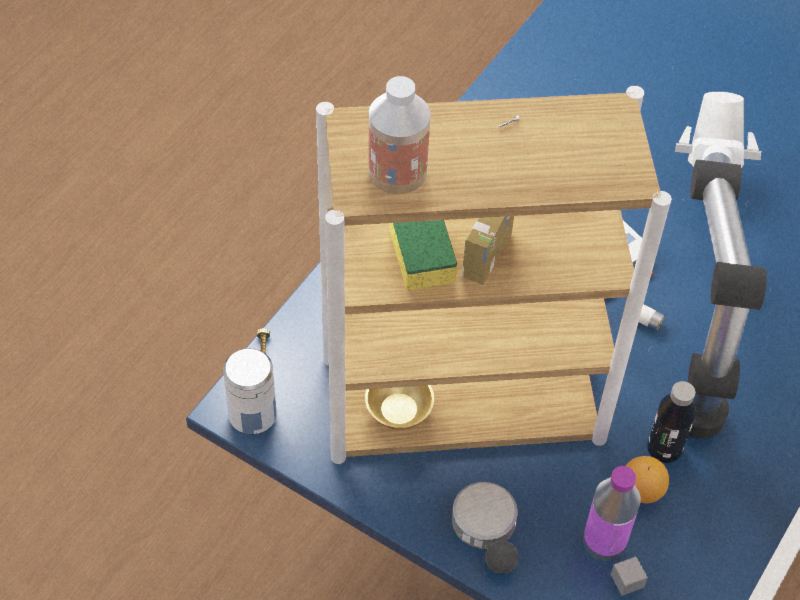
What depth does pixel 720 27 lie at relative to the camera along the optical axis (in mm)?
2565

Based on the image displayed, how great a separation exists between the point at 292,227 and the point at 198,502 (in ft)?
2.150

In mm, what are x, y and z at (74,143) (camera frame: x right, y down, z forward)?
(-697, -335, 3240)

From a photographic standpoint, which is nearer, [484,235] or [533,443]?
[484,235]

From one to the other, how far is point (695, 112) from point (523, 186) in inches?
34.32

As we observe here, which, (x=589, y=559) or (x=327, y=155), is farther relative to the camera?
(x=589, y=559)

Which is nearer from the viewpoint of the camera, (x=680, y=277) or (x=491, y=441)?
(x=491, y=441)

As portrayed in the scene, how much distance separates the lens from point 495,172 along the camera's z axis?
5.508 feet

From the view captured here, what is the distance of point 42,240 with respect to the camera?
308.6 cm

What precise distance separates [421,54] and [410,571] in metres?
1.276

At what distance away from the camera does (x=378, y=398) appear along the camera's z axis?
208.7 centimetres

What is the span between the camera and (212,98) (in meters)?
3.327

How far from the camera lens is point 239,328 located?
9.751 feet

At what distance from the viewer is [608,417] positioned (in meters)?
2.022

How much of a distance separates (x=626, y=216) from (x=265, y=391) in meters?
0.663

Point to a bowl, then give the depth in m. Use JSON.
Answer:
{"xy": [400, 405], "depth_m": 2.088}

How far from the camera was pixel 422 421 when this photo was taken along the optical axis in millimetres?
2049

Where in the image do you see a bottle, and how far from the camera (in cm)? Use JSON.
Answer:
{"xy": [612, 515], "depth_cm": 188.2}

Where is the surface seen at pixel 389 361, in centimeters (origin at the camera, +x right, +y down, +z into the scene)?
(-1.3, 7.9, 193.3)
